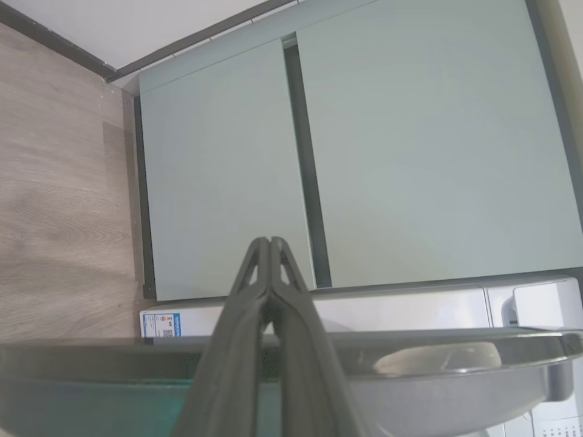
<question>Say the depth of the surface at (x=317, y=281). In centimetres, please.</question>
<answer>The depth is 54.4 centimetres.</answer>
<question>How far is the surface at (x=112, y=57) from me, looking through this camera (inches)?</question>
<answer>Looks like 26.5 inches.</answer>
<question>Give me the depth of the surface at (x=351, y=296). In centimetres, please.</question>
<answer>The camera is 51.4 centimetres from the surface at (x=351, y=296).</answer>
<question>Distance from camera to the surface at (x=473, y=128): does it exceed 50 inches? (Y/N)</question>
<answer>N</answer>
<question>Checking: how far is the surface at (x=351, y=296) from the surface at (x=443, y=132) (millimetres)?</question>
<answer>My estimate is 308 millimetres.</answer>
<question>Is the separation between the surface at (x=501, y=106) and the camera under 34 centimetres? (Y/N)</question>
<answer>N</answer>
